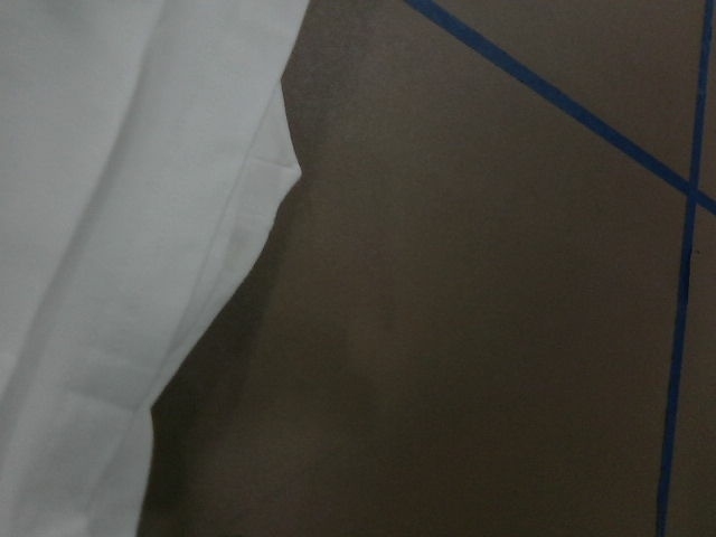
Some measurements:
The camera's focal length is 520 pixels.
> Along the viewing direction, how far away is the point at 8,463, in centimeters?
about 14.2 centimeters
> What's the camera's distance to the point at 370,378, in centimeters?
about 20.8 centimeters
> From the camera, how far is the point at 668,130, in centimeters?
about 33.3 centimeters
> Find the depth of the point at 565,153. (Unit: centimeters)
about 28.2 centimeters
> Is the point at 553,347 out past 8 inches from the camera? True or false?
true
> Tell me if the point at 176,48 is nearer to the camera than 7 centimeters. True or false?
false
